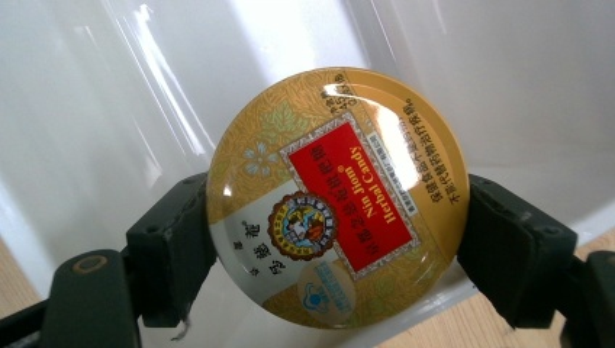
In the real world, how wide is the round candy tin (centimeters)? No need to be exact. 7
